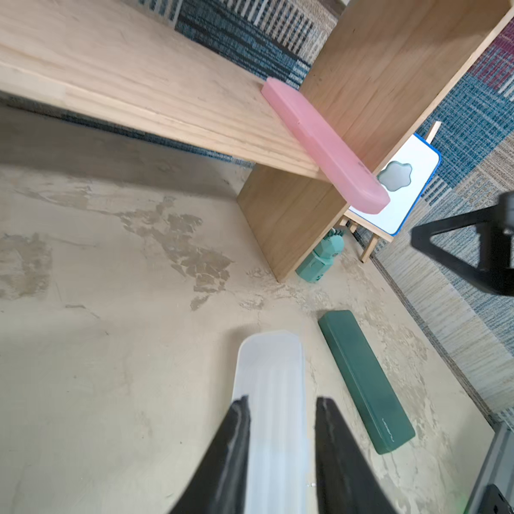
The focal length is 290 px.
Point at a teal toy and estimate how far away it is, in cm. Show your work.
Location: (328, 249)
Opposite edges: (303, 278), (341, 235)
Span in the image = sqrt((341 - 303)^2 + (278 - 235)^2) = 57 px
True span ≈ 10.3 cm
Depth = focal length * true span / span in the image = 290 * 10.3 / 57 = 52.4 cm
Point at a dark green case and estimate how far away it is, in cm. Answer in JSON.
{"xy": [385, 420], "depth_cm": 40.6}
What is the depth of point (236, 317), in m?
0.397
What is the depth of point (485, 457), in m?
0.506
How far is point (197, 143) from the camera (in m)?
0.217
